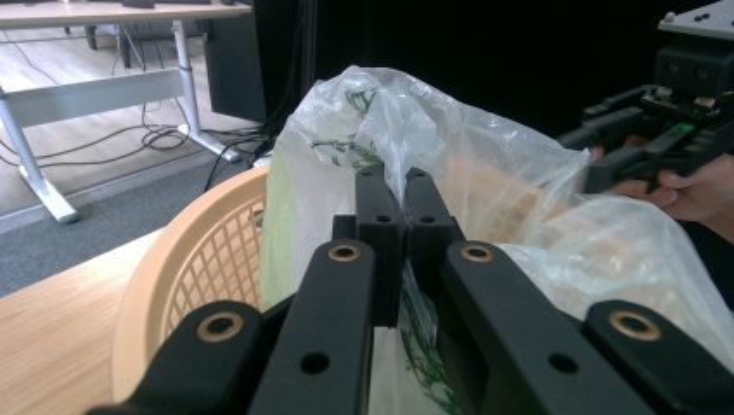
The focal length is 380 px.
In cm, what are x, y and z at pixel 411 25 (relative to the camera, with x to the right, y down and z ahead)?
(16.5, -68.7, 140.6)

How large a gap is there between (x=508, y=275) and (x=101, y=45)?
414.9cm

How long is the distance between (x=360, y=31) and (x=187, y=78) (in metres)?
0.947

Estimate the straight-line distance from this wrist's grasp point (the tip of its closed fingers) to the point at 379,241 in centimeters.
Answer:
2.5

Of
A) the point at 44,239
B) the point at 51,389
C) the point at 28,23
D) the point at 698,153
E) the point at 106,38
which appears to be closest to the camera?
the point at 698,153

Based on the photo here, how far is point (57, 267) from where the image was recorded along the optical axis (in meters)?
1.268

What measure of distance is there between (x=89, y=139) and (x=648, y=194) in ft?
7.873

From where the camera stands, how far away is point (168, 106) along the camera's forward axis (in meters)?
2.364

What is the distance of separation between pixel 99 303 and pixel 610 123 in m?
0.564

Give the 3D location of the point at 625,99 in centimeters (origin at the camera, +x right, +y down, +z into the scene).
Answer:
(20.5, -8.6, 29.5)

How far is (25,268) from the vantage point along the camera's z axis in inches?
49.08

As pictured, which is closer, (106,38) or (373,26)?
(373,26)

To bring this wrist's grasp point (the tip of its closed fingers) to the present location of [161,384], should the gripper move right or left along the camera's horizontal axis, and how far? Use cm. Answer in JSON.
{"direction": "left", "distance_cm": 3.3}

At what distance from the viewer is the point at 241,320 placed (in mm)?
60

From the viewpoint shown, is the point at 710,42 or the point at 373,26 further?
the point at 373,26

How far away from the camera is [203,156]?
1.970 meters

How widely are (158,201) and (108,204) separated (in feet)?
0.626

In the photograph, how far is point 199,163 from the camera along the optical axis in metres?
1.922

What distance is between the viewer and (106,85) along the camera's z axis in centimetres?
165.7

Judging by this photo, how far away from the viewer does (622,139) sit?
0.290 m

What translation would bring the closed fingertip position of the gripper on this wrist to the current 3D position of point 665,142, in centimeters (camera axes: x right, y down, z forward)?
(19.2, -3.8, 13.8)

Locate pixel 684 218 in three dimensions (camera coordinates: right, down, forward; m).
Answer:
(0.282, 0.010, 0.330)

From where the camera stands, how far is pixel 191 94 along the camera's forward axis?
6.362ft

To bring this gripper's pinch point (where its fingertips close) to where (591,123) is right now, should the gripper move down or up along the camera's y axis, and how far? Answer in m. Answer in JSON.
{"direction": "up", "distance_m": 0.061}

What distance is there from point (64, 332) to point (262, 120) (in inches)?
65.07

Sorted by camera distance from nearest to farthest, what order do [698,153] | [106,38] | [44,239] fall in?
[698,153]
[44,239]
[106,38]

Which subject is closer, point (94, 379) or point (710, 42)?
point (710, 42)
